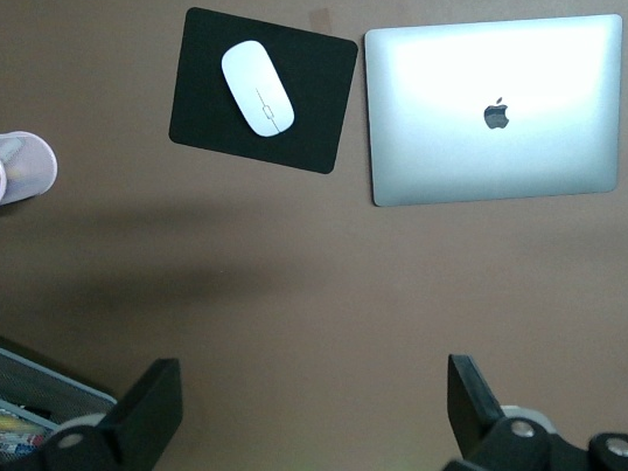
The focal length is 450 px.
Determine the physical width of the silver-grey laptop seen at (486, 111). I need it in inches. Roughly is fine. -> 8 in
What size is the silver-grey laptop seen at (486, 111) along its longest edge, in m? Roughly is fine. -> I make the silver-grey laptop seen at (486, 111) about 0.30 m.
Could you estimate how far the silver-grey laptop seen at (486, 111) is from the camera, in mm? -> 542 mm.
